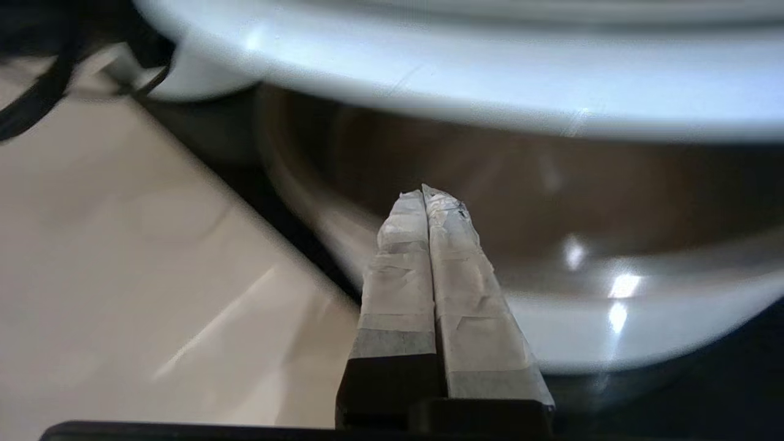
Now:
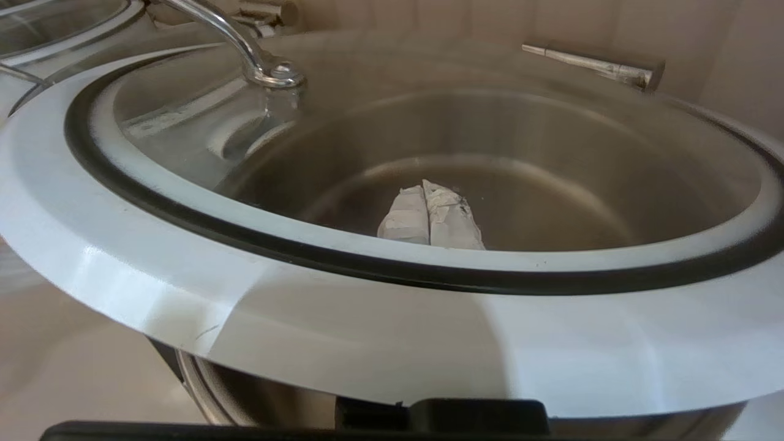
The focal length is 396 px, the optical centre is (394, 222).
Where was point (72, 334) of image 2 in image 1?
[172, 195]
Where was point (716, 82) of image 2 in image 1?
out of view
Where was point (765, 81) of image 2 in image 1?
out of view
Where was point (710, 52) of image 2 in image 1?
out of view
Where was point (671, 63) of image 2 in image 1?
out of view
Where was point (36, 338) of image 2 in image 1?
[142, 200]
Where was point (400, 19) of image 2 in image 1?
out of view
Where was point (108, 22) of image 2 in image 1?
out of view
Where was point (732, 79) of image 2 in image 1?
out of view
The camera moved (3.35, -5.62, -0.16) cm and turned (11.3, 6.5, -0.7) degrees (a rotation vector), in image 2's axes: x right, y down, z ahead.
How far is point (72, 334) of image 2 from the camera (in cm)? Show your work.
Same point in image 1: (172, 195)
Lens distortion: small
Without the rotation = (172, 195) rotated by (-11.3, -6.5, 0.7) degrees = (107, 271)
Shift in y = 271 - 334 = -63 px
Pixels from centre = 271 - 222 = 49 px
Depth = (focal length * move down - pixels from centre * move ahead) / shift = (396 * (-5.62) - 49 * (-0.16)) / (-63) = (-2225.52 - (-7.84)) / (-63) = -2217.68 / (-63) = 35.2 cm
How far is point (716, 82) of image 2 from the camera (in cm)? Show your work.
Same point in image 1: out of view, so can't triangulate
Depth ≈ 32.3 cm
